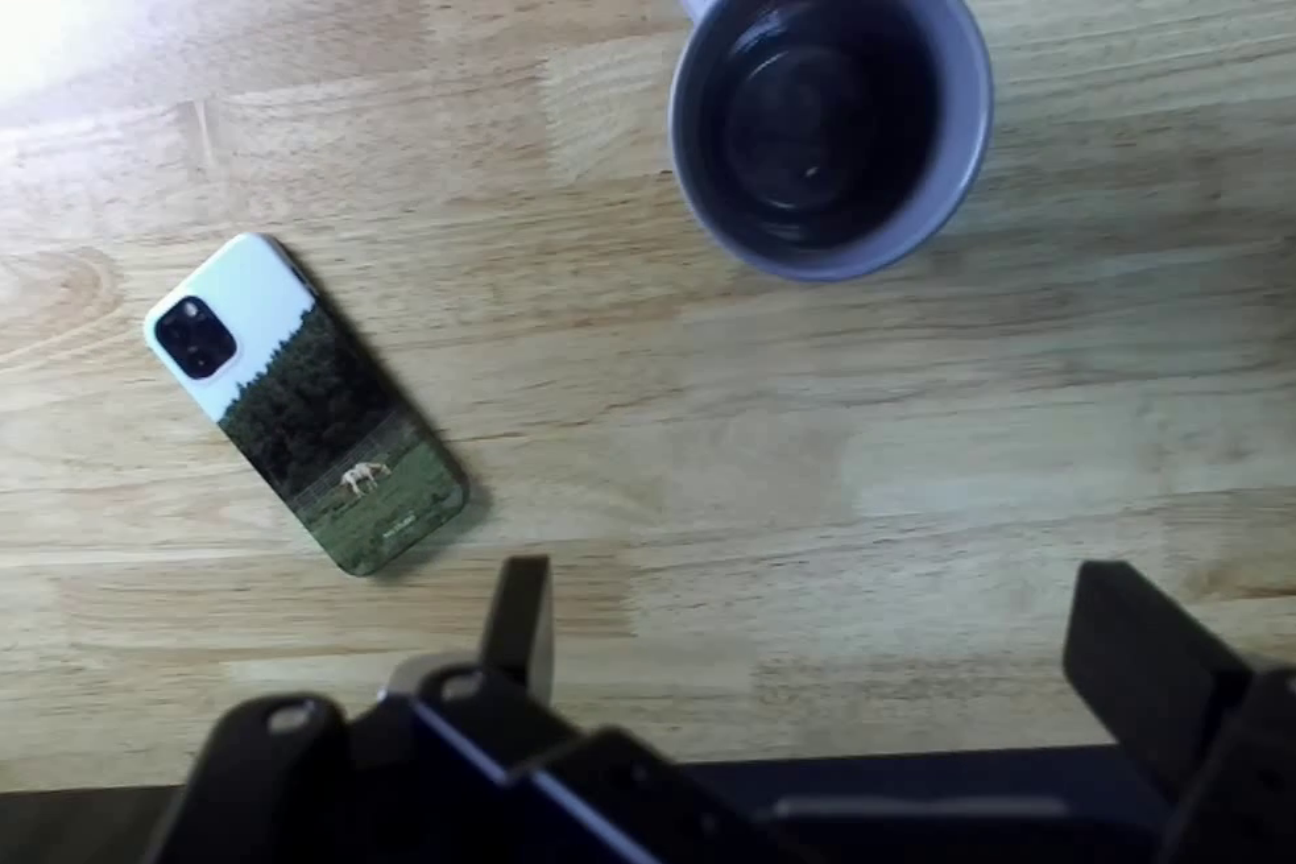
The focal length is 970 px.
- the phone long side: 14.7cm
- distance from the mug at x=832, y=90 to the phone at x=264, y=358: 25.7cm
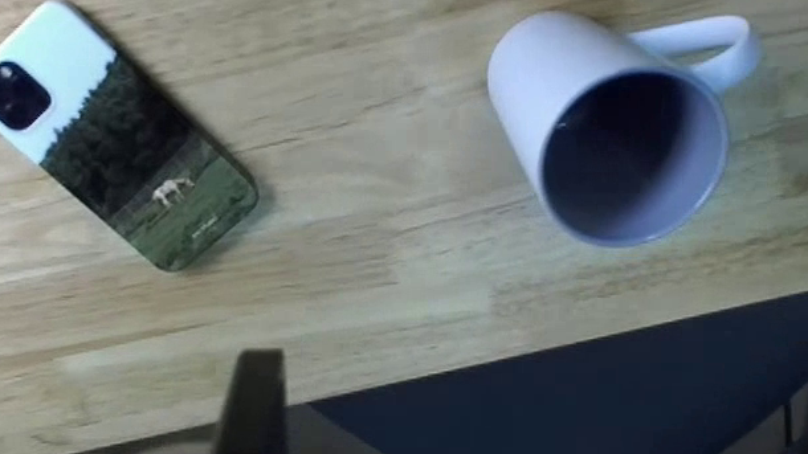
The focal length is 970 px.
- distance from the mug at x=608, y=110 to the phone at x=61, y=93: 28.5cm
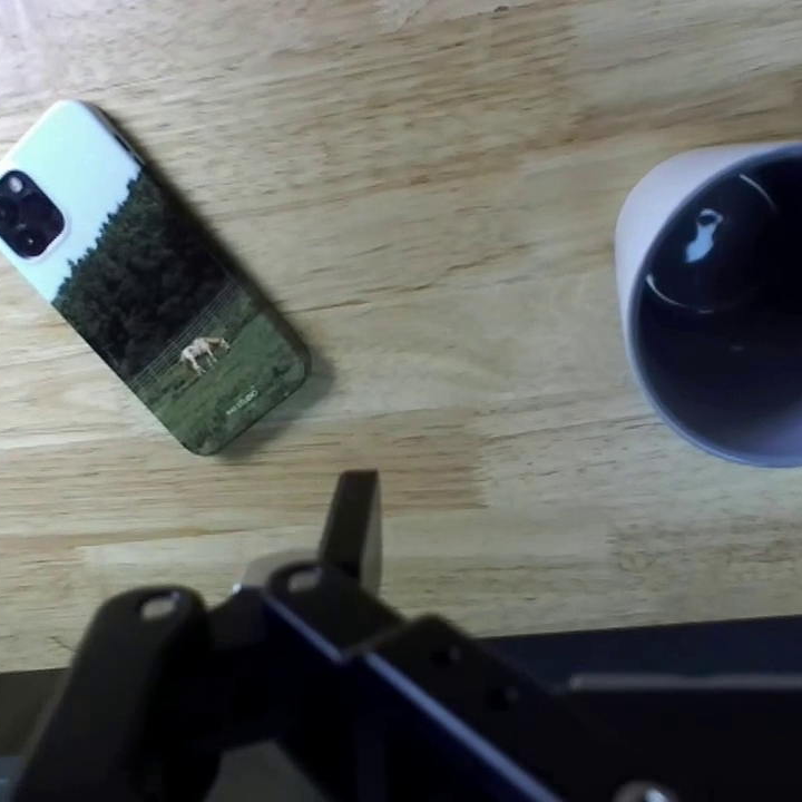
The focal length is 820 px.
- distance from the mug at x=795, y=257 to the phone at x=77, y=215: 28.7cm
